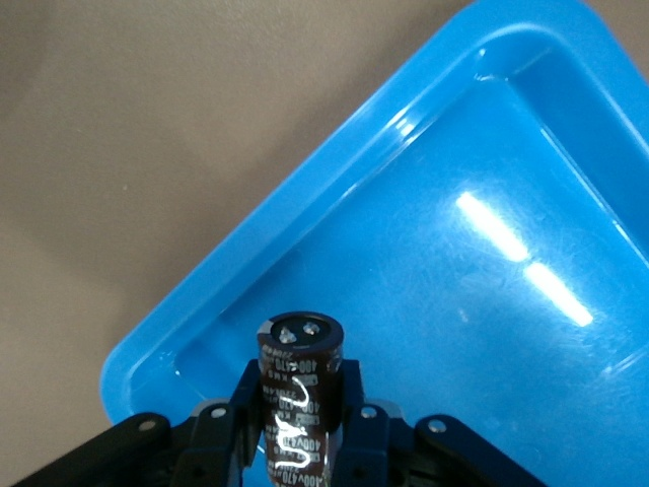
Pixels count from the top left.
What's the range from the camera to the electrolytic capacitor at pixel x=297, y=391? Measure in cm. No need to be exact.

Roughly 13 cm

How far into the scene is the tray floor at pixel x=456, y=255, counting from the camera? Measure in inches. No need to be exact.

Roughly 7 in

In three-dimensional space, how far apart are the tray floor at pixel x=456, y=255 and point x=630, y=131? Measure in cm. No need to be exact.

Roughly 8 cm

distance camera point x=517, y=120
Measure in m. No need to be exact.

Roughly 0.17 m

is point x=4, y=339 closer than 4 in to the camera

No

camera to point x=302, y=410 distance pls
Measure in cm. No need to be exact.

Roughly 13 cm

